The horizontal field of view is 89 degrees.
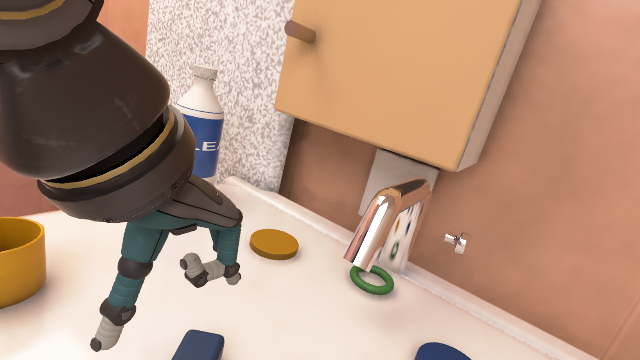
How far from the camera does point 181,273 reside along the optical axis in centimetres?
37.9

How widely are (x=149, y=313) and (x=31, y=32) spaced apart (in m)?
0.29

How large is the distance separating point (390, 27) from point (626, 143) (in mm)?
343

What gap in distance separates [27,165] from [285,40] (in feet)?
1.83

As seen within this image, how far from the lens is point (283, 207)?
0.64 m

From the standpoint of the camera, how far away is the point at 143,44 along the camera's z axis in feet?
3.32

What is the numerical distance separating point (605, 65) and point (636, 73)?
3.4 cm

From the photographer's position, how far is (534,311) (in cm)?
50.7

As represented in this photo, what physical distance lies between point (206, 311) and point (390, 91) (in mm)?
335

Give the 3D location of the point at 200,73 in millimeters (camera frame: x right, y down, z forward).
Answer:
(-191, -170, 521)

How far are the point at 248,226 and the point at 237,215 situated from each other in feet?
1.01

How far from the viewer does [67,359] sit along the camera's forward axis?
0.832ft

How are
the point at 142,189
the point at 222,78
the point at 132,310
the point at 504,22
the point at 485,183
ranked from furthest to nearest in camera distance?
the point at 222,78 > the point at 485,183 > the point at 504,22 > the point at 132,310 > the point at 142,189

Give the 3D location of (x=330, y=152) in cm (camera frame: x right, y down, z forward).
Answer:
(2.2, -5.7, 68.0)

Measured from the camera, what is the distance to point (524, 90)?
480 millimetres

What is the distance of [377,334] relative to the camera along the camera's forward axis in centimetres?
36.2

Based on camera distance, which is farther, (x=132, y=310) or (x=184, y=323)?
(x=184, y=323)

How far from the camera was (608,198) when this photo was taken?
1.451 ft

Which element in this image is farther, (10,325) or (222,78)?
(222,78)

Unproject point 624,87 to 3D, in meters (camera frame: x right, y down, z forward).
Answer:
(0.392, -0.119, 0.420)

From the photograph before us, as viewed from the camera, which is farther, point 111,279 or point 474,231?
point 474,231

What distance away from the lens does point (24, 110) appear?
0.10 meters

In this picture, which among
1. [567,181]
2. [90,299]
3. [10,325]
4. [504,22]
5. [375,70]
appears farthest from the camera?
[567,181]
